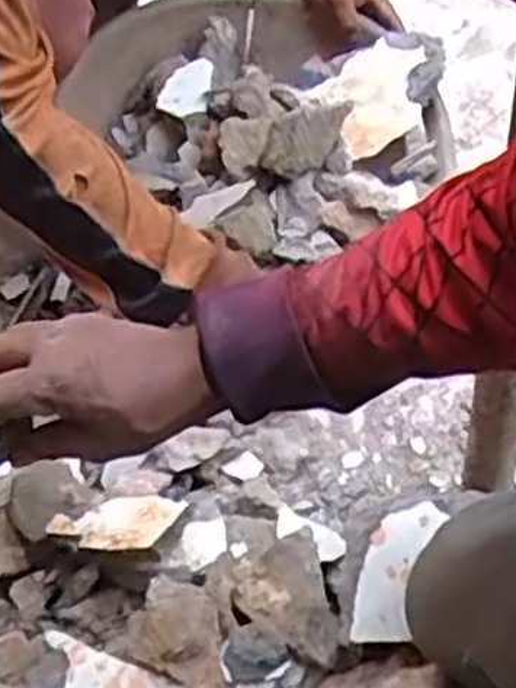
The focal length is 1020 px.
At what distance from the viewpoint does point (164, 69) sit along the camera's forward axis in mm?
1123

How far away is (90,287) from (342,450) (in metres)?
0.252

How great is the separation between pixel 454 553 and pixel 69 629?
275 mm

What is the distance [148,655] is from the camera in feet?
2.255

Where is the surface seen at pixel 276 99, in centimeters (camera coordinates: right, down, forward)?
(1.9, -24.4, 100.6)

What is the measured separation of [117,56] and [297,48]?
0.198 metres

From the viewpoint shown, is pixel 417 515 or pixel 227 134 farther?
pixel 227 134

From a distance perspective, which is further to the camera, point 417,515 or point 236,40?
point 236,40

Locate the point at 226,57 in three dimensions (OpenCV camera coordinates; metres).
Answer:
(-0.036, -0.315, 1.106)

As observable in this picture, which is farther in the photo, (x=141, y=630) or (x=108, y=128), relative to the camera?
(x=108, y=128)

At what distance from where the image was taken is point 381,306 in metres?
0.516

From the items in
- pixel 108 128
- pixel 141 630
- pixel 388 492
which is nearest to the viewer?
pixel 141 630

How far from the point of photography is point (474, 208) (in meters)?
0.494

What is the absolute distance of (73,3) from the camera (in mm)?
853

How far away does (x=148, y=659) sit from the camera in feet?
2.256

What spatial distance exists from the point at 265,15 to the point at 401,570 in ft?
2.161

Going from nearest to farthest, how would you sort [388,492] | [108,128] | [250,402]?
[250,402] → [388,492] → [108,128]

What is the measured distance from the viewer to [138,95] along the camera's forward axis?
1112mm

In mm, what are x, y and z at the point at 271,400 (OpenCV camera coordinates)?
(7, 30, 565)

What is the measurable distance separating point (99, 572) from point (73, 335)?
0.245m

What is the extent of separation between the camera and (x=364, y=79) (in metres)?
1.071

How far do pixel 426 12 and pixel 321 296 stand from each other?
0.903 metres

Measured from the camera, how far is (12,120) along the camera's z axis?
756 millimetres
